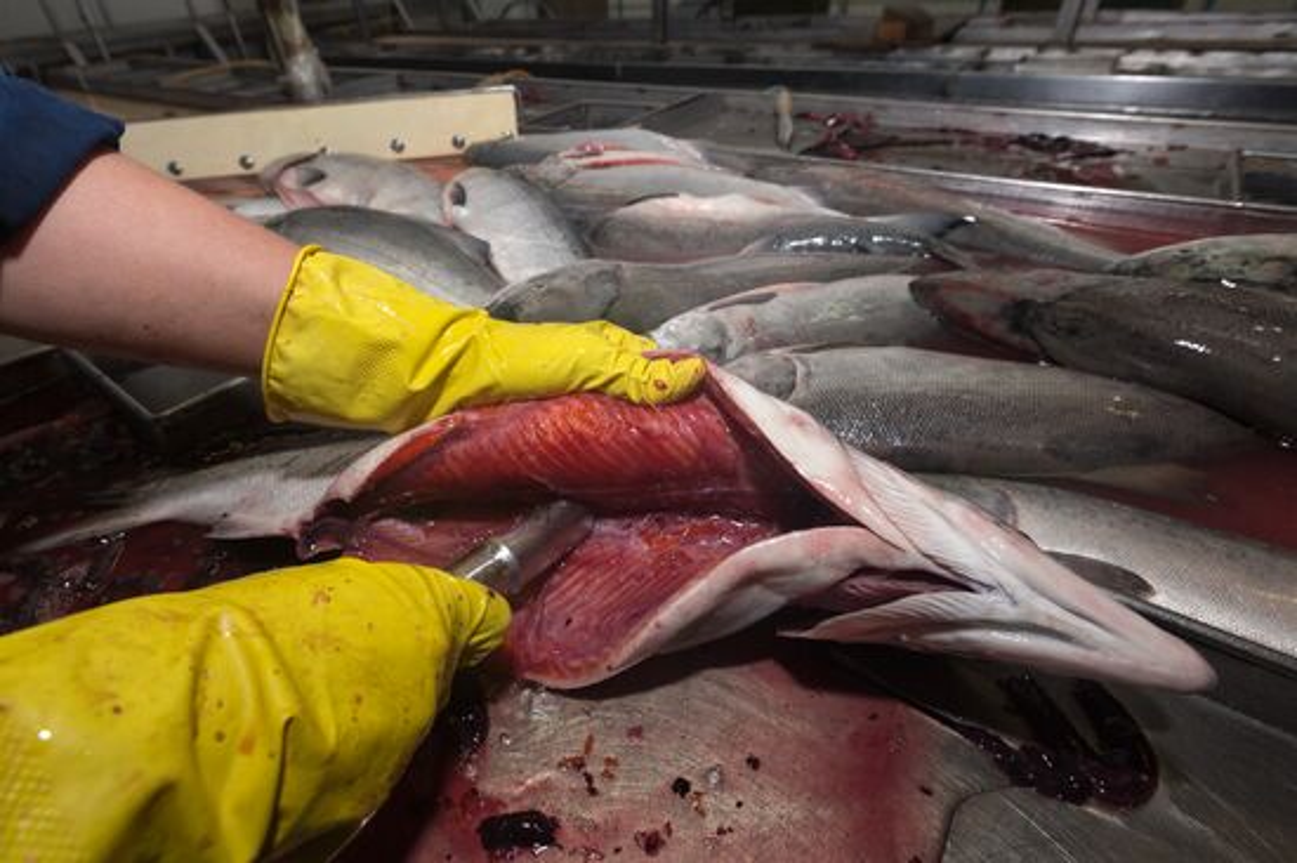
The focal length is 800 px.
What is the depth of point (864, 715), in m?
0.411
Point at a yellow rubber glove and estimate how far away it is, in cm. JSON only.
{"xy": [432, 352], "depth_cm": 46.9}
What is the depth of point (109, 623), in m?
0.297
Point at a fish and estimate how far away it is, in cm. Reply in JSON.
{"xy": [713, 541], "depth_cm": 44.8}
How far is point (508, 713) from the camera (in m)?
0.412
